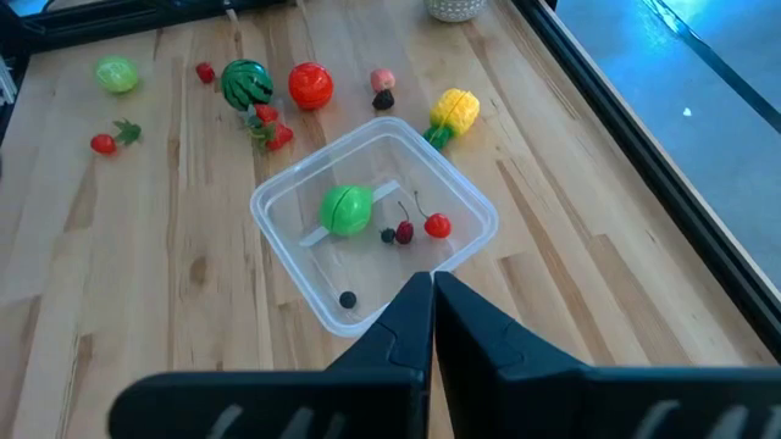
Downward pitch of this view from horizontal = 60 degrees
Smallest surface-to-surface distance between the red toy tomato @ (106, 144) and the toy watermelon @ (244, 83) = 148 millimetres
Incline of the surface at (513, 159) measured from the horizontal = 0 degrees
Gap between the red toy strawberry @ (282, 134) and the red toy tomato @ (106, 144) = 194 millimetres
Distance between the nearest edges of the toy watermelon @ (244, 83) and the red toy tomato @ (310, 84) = 22 millimetres
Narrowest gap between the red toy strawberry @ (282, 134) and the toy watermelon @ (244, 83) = 39 millimetres
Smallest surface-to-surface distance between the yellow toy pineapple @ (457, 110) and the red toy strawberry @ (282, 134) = 156 millimetres
